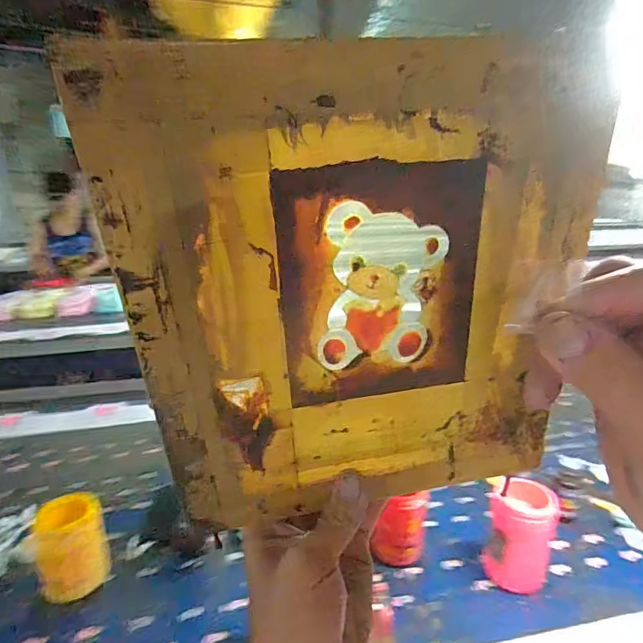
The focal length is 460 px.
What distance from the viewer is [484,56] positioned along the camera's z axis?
0.187 meters

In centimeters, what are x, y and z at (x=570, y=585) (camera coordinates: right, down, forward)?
(41.9, 44.3, 76.9)

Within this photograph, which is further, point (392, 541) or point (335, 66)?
point (392, 541)

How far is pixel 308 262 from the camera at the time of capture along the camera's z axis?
21.4cm

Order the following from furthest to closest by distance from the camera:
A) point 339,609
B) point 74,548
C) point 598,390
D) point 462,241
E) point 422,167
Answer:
point 74,548, point 339,609, point 462,241, point 422,167, point 598,390

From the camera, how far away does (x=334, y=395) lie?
25.3 centimetres

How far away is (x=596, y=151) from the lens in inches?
8.60

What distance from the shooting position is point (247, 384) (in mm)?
238

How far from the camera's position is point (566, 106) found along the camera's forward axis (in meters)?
0.206

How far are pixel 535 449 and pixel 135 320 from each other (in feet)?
0.871

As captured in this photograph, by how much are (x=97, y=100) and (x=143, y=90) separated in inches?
0.64

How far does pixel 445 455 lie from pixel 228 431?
140 millimetres

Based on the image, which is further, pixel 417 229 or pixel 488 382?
pixel 488 382

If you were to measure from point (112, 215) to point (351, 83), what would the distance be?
0.358 ft

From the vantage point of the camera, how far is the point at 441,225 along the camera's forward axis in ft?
0.722

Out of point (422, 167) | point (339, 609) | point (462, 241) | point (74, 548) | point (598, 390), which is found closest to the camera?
point (598, 390)

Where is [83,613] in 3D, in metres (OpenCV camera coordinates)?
(-0.400, 0.489, 0.767)

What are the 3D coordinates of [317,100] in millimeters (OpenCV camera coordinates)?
(-2, -88, 182)

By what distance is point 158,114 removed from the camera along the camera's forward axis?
0.565 ft

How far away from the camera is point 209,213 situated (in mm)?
194

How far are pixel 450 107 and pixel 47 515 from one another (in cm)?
88.9

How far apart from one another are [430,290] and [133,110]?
155 millimetres

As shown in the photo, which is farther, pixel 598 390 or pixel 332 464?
pixel 332 464
